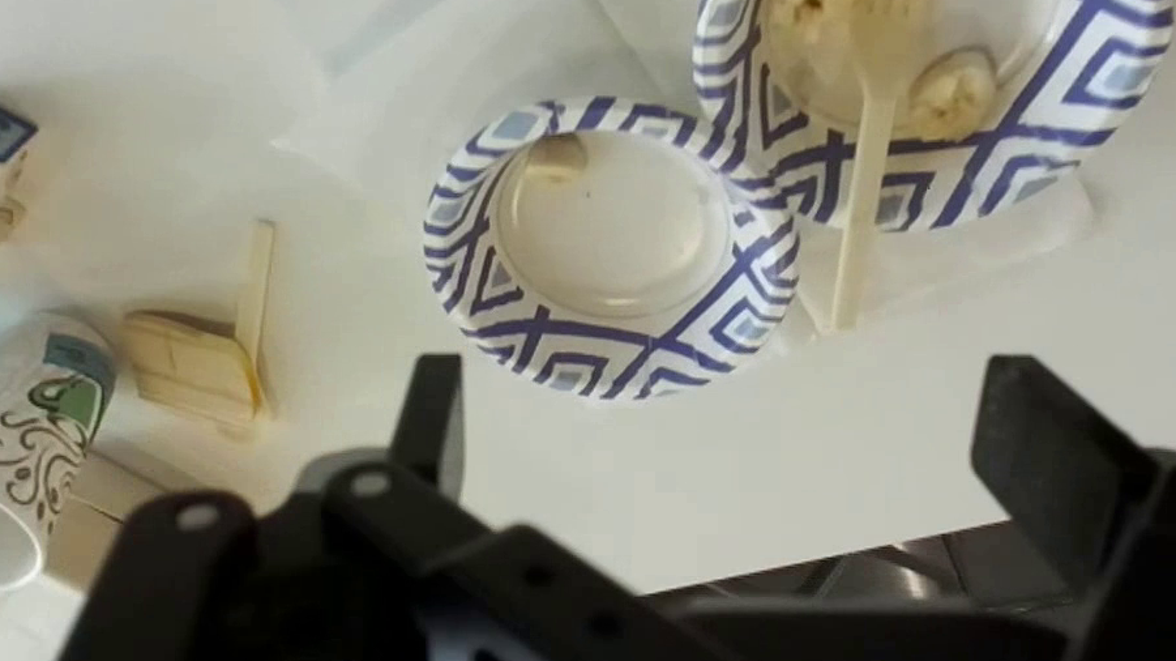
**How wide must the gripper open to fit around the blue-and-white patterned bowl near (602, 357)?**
Approximately 0.148 m

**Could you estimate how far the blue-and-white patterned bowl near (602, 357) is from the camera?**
Approximately 0.433 m

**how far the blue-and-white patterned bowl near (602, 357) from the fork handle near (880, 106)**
Approximately 0.162 m

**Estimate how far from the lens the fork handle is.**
Approximately 0.340 m

